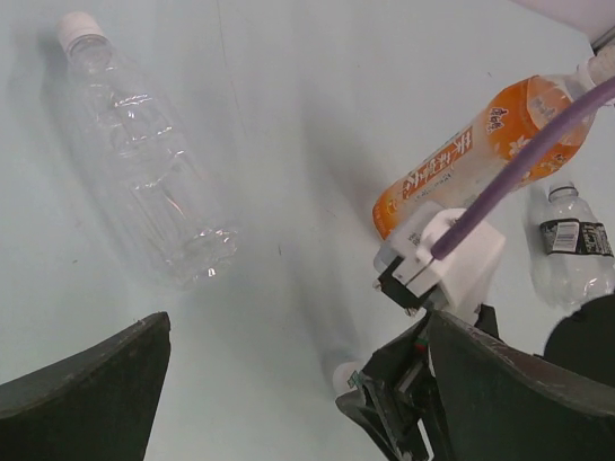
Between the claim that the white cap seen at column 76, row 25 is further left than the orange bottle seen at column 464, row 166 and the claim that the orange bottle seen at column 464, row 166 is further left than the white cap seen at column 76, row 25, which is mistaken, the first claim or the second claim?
the second claim
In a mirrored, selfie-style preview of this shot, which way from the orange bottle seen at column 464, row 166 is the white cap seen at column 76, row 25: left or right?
right
